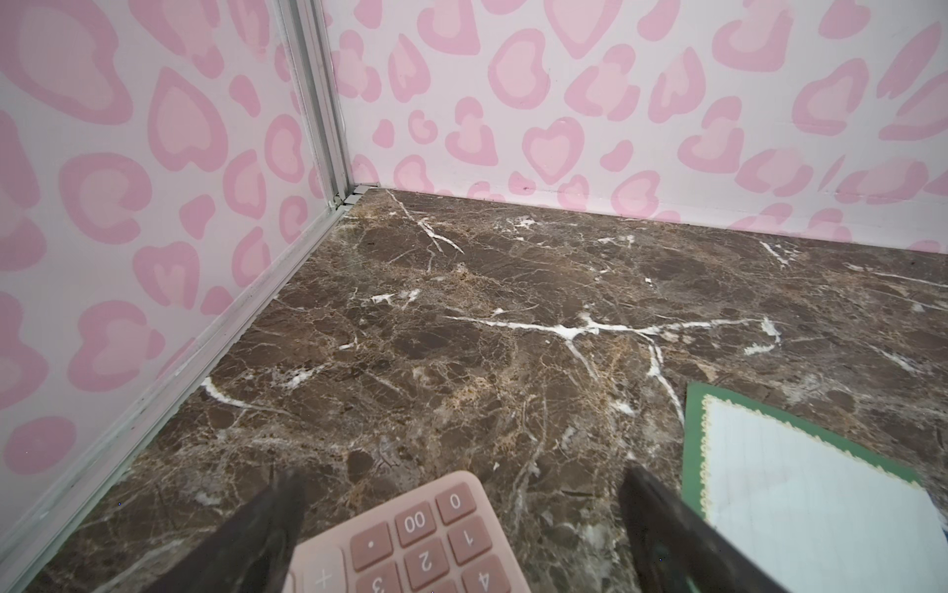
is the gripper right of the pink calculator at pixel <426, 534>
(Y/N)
Y.

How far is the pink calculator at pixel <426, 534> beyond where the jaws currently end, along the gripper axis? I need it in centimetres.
Around 3 centimetres.

